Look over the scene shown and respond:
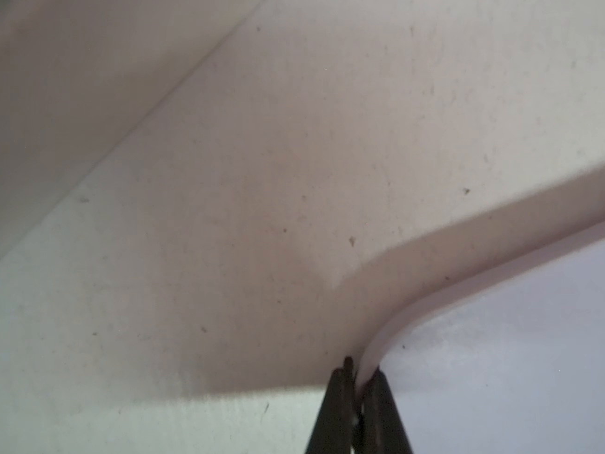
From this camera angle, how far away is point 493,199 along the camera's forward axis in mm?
79

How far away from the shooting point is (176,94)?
8.1 cm

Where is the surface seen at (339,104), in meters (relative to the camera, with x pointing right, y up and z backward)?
(0.010, 0.030, -0.078)

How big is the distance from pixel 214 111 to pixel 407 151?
0.050 m

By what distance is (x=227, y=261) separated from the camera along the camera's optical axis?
93mm

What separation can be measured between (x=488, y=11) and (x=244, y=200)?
76 millimetres

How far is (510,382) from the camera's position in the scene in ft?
0.300

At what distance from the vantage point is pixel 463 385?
9.4 centimetres

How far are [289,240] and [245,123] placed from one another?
0.102 ft

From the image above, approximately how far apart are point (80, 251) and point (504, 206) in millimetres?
115

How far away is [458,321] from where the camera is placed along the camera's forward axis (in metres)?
0.089

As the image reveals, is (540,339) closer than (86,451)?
Yes

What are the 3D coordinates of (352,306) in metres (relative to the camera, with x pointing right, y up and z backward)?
(0.016, -0.022, -0.094)

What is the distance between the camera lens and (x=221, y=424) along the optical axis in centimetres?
10.8

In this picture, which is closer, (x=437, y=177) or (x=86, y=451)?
(x=437, y=177)

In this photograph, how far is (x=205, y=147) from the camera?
0.276 ft

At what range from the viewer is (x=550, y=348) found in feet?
0.283

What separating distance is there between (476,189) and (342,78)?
46mm

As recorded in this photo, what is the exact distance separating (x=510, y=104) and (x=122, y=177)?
0.334ft

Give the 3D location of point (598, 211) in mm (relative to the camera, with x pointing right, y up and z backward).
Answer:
(84, 4, -76)

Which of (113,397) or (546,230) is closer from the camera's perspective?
(546,230)
